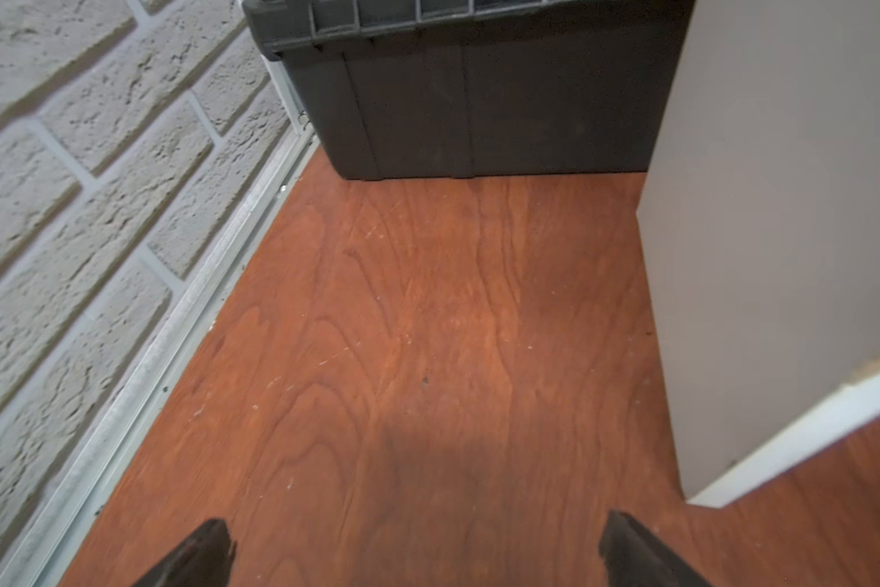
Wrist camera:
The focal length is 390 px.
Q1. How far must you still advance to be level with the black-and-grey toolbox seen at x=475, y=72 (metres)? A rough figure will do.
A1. 0.18 metres from the fingertips.

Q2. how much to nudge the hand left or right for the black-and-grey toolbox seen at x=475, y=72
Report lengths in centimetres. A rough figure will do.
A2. Best guess: 3 centimetres right.

